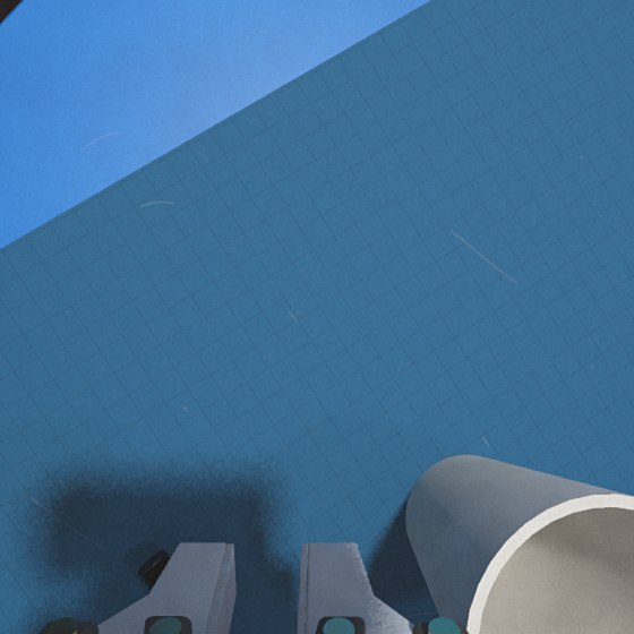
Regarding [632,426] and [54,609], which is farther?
[632,426]

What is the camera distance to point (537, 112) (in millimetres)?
228

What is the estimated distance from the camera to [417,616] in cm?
21.9

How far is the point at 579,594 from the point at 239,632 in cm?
12.0

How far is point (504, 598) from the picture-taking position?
0.659ft

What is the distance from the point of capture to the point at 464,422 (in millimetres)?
222

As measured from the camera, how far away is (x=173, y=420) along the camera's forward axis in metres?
0.210

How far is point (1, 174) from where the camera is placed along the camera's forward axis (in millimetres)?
206

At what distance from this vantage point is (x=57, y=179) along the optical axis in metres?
0.208

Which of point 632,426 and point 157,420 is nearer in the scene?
point 157,420

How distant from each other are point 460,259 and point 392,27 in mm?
95

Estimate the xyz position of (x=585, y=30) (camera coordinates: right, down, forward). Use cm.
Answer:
(10.9, -11.7, 23.1)

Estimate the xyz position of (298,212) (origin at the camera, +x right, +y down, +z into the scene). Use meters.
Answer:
(-0.007, -0.040, 0.217)

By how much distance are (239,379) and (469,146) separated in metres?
0.128

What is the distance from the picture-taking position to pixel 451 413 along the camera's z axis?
0.222m

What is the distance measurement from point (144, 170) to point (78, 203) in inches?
1.05
